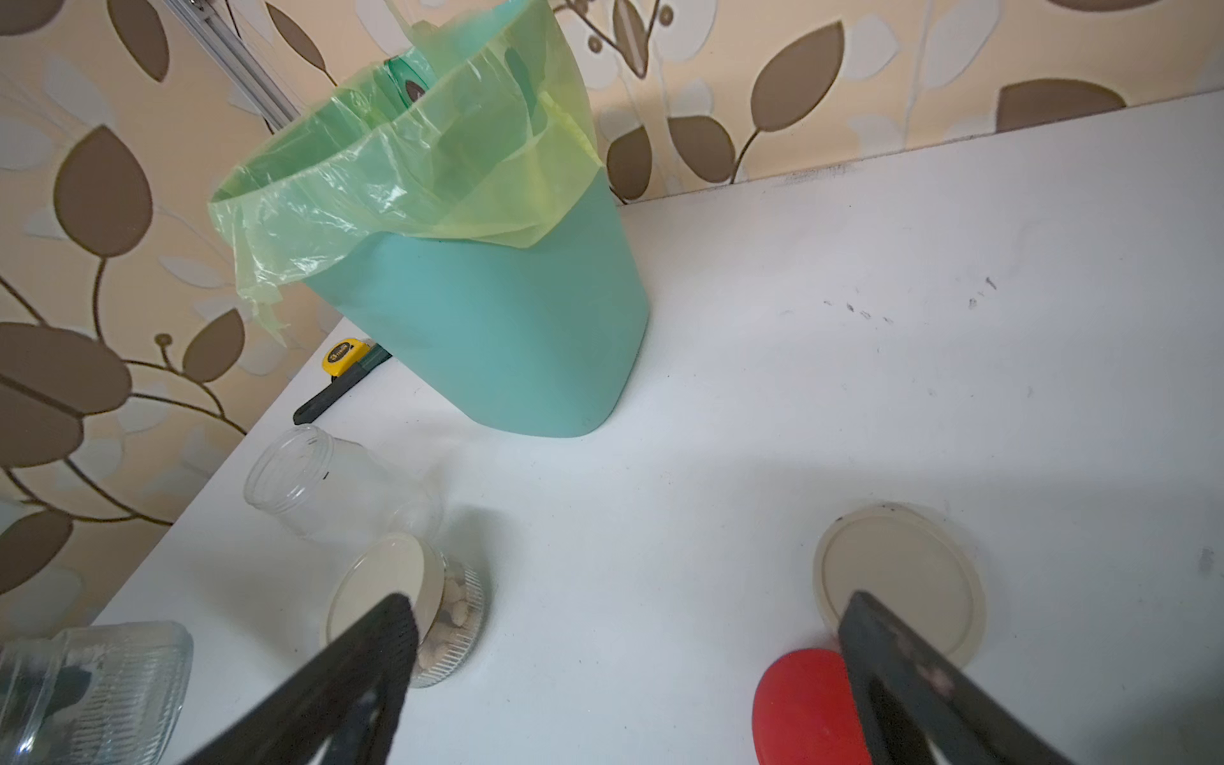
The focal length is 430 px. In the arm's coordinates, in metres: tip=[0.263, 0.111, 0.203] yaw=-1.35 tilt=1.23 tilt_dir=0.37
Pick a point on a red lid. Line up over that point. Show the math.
Red lid: pixel (802, 708)
Going straight down, the gripper lands at: (749, 716)
Offset right in the picture ≈ 0.025 m
Offset up in the picture ≈ 0.002 m
Picture right, in the arm's axes = (cos(yaw), sin(yaw)) = (cos(-1.35), sin(-1.35)) = (0.219, -0.976)
Picture up, in the arm's axes = (-sin(yaw), cos(yaw)) = (0.976, 0.219)
Move = offset right · picture right + offset up · picture up = 0.025 · (0.219, -0.976) + 0.002 · (0.976, 0.219) = (0.007, -0.024) m
New position = tip + move = (0.263, 0.111) + (0.007, -0.024) = (0.270, 0.087) m
Distance to move = √(0.007² + (-0.024)²) = 0.025 m
Lined up before moving (within 0.02 m)? 0.025 ≥ 0.02, so no
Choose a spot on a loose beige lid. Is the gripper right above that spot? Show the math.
Loose beige lid: pixel (901, 582)
Going straight down, the gripper lands at: (749, 716)
Offset right in the picture ≈ 0.089 m
Offset up in the picture ≈ 0.054 m
Picture right, in the arm's axes = (cos(yaw), sin(yaw)) = (cos(-1.35), sin(-1.35)) = (0.219, -0.976)
Picture up, in the arm's axes = (-sin(yaw), cos(yaw)) = (0.976, 0.219)
Move = offset right · picture right + offset up · picture up = 0.089 · (0.219, -0.976) + 0.054 · (0.976, 0.219) = (0.072, -0.075) m
New position = tip + move = (0.263, 0.111) + (0.072, -0.075) = (0.335, 0.036) m
Distance to move = √(0.072² + (-0.075)²) = 0.104 m
Lined up (within 0.02 m)? 0.104 ≥ 0.02, so no
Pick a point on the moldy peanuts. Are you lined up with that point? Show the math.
Moldy peanuts: pixel (453, 612)
Going straight down, the gripper lands at: (749, 716)
Offset right in the picture ≈ -0.191 m
Offset up in the picture ≈ 0.057 m
Picture right, in the arm's axes = (cos(yaw), sin(yaw)) = (cos(-1.35), sin(-1.35)) = (0.219, -0.976)
Picture up, in the arm's axes = (-sin(yaw), cos(yaw)) = (0.976, 0.219)
Move = offset right · picture right + offset up · picture up = -0.191 · (0.219, -0.976) + 0.057 · (0.976, 0.219) = (0.014, 0.199) m
New position = tip + move = (0.263, 0.111) + (0.014, 0.199) = (0.277, 0.310) m
Distance to move = √(0.014² + 0.199²) = 0.199 m
Lined up (within 0.02 m)? 0.199 ≥ 0.02, so no
